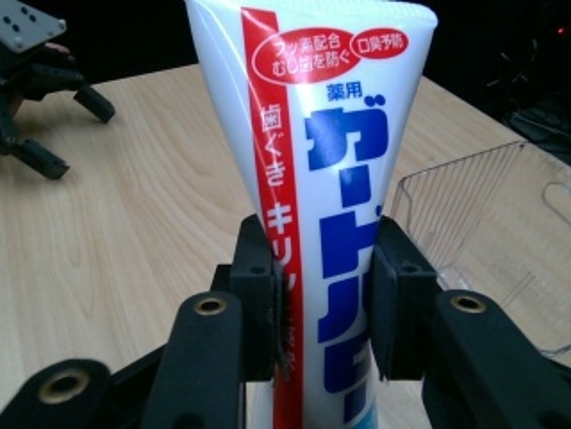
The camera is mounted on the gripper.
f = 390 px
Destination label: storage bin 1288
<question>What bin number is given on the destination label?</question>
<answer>The destination label gives bin number 1288.</answer>
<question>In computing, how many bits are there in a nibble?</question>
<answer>Four bits</answer>
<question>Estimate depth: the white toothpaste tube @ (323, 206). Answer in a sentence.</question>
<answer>The distance between the camera and the white toothpaste tube @ (323, 206) comes out to 0.081 m.</answer>
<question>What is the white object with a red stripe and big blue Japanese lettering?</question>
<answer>A tube of toothpaste</answer>
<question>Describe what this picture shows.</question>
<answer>A black gripper holds a white tube with blue and red Japanese printing above a light wood table, with a wire basket to the right and part of another black mechanical device to the left.</answer>
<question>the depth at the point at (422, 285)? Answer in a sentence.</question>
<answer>Along the camera's viewing axis, the point at (422, 285) is 0.073 m out.</answer>
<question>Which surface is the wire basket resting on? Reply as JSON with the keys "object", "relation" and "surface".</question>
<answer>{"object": "wire basket", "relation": "on", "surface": "light wood table"}</answer>
